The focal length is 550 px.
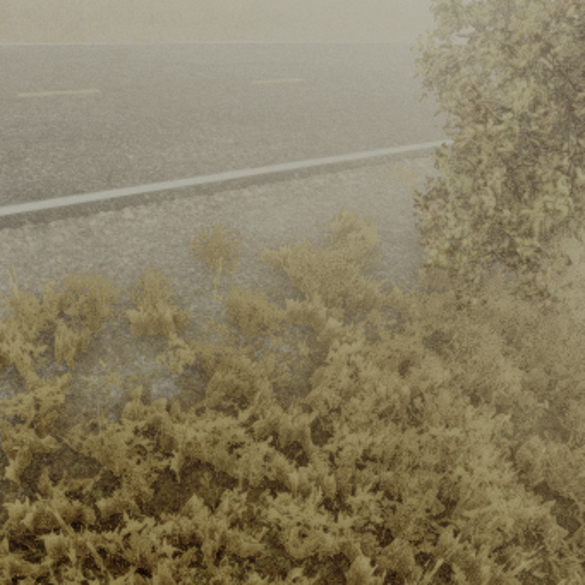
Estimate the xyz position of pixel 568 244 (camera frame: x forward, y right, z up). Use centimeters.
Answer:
(860, 403, 66)

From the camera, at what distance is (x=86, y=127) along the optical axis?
893 centimetres

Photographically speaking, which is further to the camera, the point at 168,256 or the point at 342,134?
the point at 342,134

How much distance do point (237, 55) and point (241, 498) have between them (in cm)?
1258

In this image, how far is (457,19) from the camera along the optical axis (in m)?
8.69

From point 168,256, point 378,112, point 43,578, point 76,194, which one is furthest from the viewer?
point 378,112

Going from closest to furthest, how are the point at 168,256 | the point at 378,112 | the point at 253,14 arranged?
1. the point at 168,256
2. the point at 378,112
3. the point at 253,14

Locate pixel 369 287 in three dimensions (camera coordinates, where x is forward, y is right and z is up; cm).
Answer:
(661, 88, 4)

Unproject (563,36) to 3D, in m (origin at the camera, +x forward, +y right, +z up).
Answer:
(5.58, 2.48, 2.34)

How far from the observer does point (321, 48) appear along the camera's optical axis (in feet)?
54.3

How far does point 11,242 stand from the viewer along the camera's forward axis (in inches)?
251

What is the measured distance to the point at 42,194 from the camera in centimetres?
712

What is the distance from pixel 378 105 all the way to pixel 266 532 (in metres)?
10.6

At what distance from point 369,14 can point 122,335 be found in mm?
21966

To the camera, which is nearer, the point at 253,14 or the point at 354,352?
the point at 354,352

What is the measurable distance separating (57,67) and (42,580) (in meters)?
10.4

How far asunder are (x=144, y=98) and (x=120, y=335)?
21.3 ft

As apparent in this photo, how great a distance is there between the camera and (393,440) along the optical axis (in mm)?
4590

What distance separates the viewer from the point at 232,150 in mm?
9392

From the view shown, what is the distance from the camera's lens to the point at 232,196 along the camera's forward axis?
8.41 meters

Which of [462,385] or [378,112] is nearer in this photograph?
[462,385]

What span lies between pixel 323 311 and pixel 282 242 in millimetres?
1782

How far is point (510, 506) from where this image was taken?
4.23 meters
